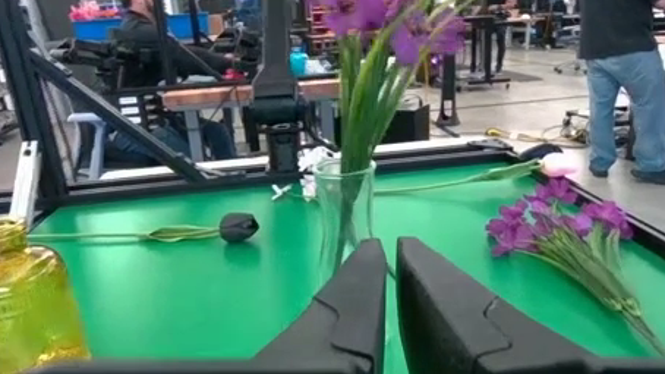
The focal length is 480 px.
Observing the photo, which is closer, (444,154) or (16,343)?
(16,343)

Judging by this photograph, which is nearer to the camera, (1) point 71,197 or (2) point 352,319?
(2) point 352,319

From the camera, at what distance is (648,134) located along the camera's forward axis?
2784 mm

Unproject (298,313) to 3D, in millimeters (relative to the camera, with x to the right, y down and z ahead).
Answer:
(-31, 113, 428)

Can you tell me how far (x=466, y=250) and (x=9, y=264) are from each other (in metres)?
0.407

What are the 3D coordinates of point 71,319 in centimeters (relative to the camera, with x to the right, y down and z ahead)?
(-18.7, 9.5, 34.0)

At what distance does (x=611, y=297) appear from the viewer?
0.392 meters

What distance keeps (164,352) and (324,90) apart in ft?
4.178

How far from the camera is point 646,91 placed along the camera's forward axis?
263.6 centimetres

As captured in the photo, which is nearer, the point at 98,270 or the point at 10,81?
the point at 98,270

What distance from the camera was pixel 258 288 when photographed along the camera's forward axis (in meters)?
0.469

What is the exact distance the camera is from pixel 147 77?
2127 millimetres

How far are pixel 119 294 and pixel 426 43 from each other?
0.388 m

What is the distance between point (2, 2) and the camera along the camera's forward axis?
639 millimetres

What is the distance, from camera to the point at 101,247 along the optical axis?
1.921ft

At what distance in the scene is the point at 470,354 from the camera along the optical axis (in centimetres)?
6.0

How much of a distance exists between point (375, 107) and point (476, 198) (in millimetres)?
375
